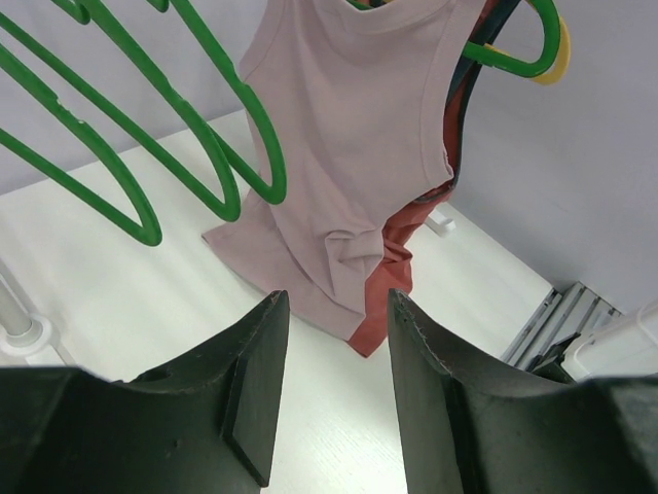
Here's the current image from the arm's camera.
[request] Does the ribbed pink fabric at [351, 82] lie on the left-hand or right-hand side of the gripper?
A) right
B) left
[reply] A)
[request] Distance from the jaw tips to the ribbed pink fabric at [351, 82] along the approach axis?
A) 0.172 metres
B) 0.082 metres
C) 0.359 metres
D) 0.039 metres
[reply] C)
